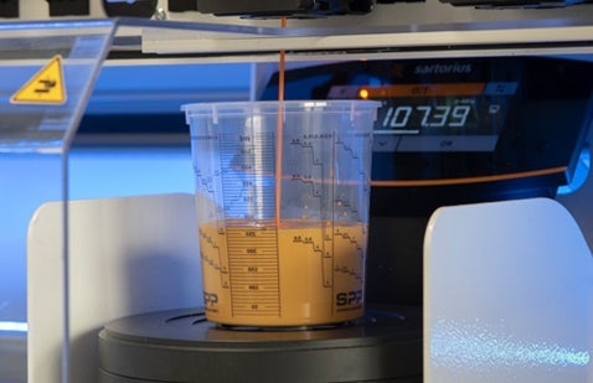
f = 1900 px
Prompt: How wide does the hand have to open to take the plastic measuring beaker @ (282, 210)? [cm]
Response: 11.6 centimeters.

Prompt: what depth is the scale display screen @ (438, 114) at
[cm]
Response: 122.4 centimeters.

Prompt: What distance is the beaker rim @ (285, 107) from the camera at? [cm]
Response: 99.6 centimeters.

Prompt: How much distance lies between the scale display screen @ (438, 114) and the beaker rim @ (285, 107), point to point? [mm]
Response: 248 millimeters.

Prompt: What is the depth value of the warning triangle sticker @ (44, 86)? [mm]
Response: 884 millimeters.

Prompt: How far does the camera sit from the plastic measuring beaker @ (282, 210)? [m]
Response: 1.002 meters.

